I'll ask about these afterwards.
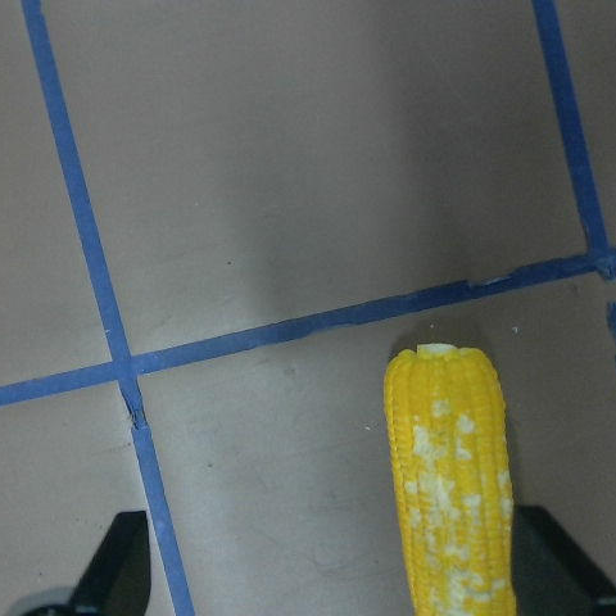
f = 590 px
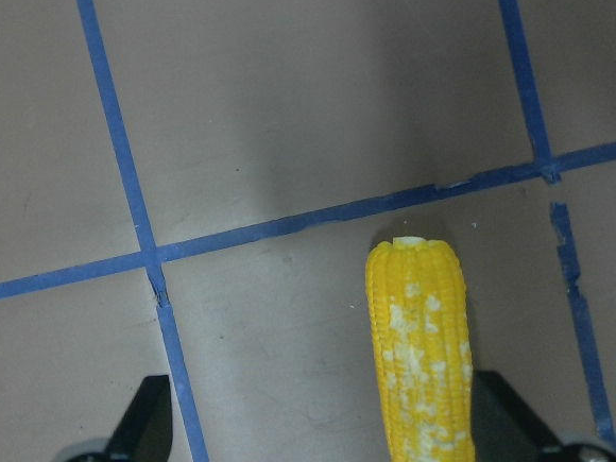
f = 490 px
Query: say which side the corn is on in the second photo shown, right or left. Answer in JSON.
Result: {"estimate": "right"}
